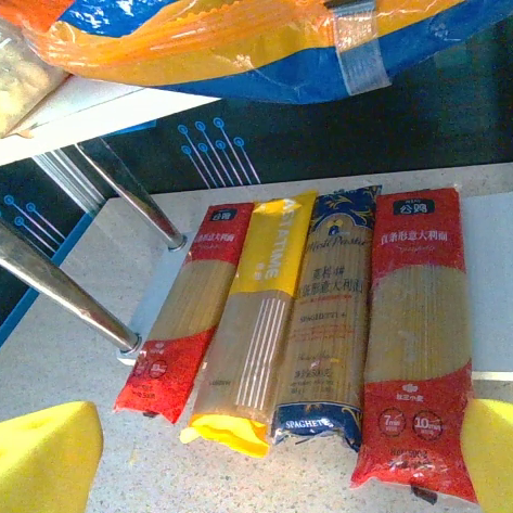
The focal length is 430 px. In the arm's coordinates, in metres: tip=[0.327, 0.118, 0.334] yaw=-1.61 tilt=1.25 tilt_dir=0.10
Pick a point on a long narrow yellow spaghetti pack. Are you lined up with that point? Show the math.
Long narrow yellow spaghetti pack: pixel (234, 404)
Spot straight below the gripper: below the picture
Offset right in the picture ≈ -0.132 m
Offset up in the picture ≈ 0.130 m
Picture right, in the arm's axes = (cos(yaw), sin(yaw)) = (cos(-1.61), sin(-1.61)) = (-0.039, -0.999)
Picture up, in the arm's axes = (-sin(yaw), cos(yaw)) = (0.999, -0.039)
Move = offset right · picture right + offset up · picture up = -0.132 · (-0.039, -0.999) + 0.130 · (0.999, -0.039) = (0.135, 0.127) m
Goal = tip + move = (0.327, 0.118) + (0.135, 0.127) = (0.462, 0.245) m
Length of the move = √(0.135² + 0.127²) = 0.185 m
Lined up (within 0.02 m)? 0.185 ≥ 0.02, so no
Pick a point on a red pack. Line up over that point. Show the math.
Red pack: pixel (418, 387)
Spot straight below the gripper: below the picture
Offset right in the picture ≈ 0.022 m
Offset up in the picture ≈ 0.113 m
Picture right, in the arm's axes = (cos(yaw), sin(yaw)) = (cos(-1.61), sin(-1.61)) = (-0.039, -0.999)
Picture up, in the arm's axes = (-sin(yaw), cos(yaw)) = (0.999, -0.039)
Move = offset right · picture right + offset up · picture up = 0.022 · (-0.039, -0.999) + 0.113 · (0.999, -0.039) = (0.112, -0.026) m
Goal = tip + move = (0.327, 0.118) + (0.112, -0.026) = (0.439, 0.092) m
Length of the move = √(0.112² + (-0.026)²) = 0.115 m
Lined up already (within 0.02 m)? 0.115 ≥ 0.02, so no
